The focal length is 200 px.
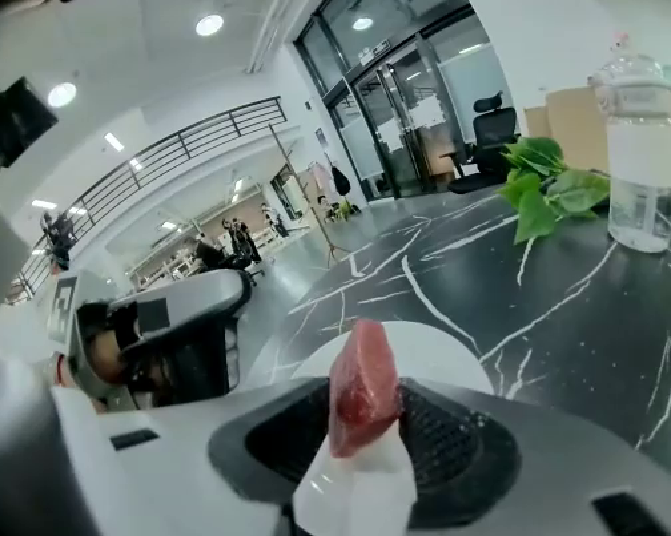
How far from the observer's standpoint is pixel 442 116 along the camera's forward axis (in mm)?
2467

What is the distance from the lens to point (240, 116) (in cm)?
410.1

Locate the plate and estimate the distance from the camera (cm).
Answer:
(438, 342), 12.7 cm

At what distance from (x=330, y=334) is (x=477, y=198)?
0.408 meters

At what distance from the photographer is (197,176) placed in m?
3.872

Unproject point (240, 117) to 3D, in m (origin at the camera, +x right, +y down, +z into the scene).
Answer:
(-2.344, -3.609, 4.111)

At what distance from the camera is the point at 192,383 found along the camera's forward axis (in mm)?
141

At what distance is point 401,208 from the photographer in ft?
11.166

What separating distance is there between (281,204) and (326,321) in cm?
546.2

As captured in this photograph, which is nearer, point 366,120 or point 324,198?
point 366,120

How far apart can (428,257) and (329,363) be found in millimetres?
188

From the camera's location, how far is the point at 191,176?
3813 millimetres

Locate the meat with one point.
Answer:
(362, 386)

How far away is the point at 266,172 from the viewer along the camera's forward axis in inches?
205.48

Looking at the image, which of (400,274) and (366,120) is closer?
(400,274)

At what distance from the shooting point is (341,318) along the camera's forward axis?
0.229m

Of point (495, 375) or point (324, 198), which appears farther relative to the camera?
point (324, 198)

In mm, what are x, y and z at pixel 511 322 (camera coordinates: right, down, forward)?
(132, 40, 115)

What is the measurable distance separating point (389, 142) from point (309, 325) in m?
4.239
